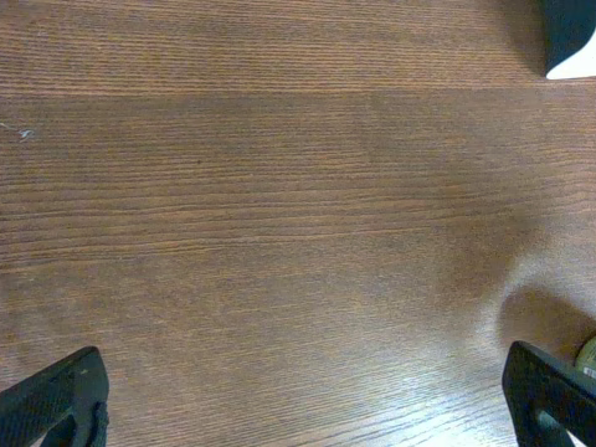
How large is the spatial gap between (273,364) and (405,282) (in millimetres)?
115

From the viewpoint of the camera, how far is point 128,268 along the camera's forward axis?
26.4 centimetres

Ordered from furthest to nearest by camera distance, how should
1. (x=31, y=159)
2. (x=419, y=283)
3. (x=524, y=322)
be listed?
(x=524, y=322)
(x=419, y=283)
(x=31, y=159)

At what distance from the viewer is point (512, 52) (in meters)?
0.319

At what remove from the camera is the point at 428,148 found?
30.6 centimetres

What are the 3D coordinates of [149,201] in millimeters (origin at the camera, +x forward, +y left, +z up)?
(266, 97, 14)

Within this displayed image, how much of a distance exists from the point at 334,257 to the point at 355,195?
0.157 feet

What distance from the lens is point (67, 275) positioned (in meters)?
0.257

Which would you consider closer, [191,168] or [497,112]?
[191,168]

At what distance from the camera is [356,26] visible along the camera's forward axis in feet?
0.958

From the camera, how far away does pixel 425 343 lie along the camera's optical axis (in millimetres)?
309

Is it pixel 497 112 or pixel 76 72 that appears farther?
pixel 497 112

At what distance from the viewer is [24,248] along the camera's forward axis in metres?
0.251

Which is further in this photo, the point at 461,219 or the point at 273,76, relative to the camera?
the point at 461,219

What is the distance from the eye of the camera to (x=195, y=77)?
270mm

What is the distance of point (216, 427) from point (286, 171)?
0.184 m

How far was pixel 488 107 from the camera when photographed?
316 millimetres

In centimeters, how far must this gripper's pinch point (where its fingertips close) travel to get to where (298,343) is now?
20.0

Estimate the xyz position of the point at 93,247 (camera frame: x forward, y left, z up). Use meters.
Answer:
(0.259, 0.130, -0.015)

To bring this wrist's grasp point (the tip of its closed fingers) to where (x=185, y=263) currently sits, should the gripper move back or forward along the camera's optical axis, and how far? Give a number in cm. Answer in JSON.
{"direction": "forward", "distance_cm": 17.6}

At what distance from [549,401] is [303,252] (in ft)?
0.710

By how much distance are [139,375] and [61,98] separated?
0.604ft

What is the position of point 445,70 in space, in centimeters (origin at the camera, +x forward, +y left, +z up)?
(30.7, -11.4, 11.8)

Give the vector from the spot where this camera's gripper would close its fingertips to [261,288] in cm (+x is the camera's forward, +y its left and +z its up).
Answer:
(18.7, 2.7, -1.1)

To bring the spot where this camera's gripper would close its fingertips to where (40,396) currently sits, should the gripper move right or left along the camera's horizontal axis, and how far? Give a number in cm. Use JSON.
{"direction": "left", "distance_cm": 4.7}

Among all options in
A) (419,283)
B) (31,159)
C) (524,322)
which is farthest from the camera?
(524,322)

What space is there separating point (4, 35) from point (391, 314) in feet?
1.031
